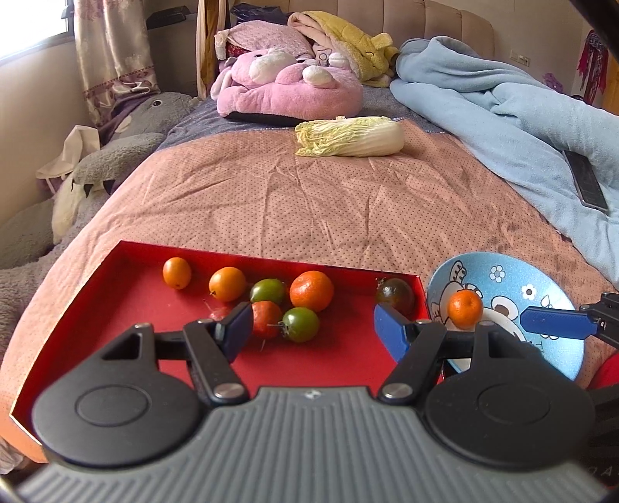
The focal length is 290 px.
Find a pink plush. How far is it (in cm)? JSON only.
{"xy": [286, 87], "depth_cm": 58.2}
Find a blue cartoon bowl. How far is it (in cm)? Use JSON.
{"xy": [541, 279], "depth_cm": 27.3}
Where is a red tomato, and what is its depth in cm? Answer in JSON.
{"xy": [266, 318], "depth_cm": 23.0}
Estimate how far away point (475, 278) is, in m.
0.309
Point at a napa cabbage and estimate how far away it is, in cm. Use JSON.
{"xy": [350, 136], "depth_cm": 50.2}
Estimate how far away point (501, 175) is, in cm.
47.1
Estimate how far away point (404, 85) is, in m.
0.904
